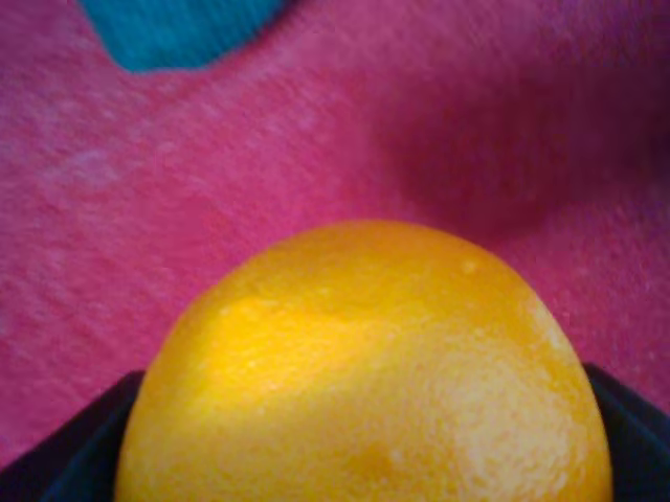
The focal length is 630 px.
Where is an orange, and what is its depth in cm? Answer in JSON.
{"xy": [366, 366], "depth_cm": 7.7}
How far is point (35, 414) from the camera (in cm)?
25.4
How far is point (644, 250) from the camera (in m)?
0.235
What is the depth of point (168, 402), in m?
0.084
